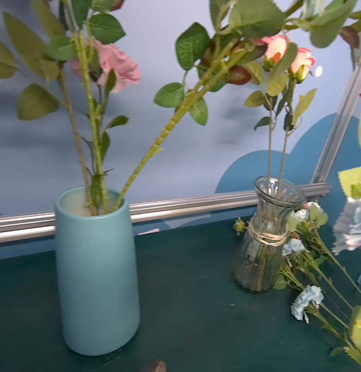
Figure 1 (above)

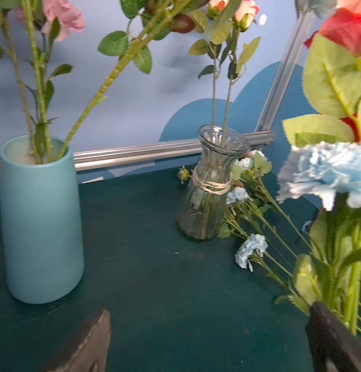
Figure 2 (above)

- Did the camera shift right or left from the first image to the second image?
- right
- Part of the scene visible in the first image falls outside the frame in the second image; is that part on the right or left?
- left
